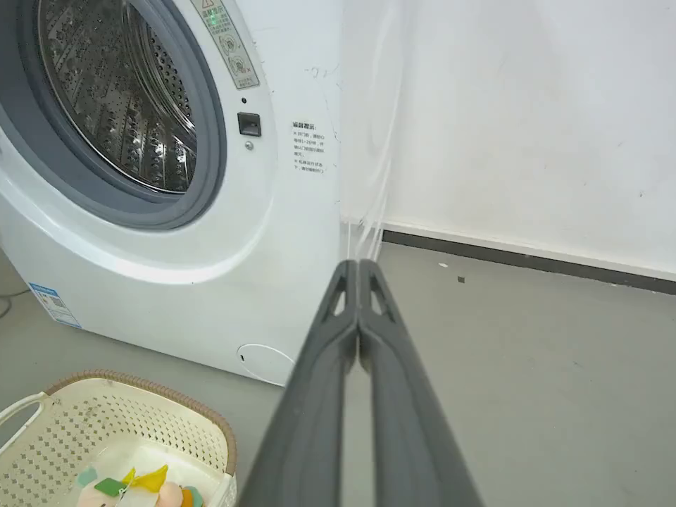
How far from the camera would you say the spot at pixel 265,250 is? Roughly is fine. About 422 mm
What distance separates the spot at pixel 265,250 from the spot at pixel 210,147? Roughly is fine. About 130 mm
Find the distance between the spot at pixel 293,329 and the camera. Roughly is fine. About 505 mm
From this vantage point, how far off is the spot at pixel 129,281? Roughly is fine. About 550 mm
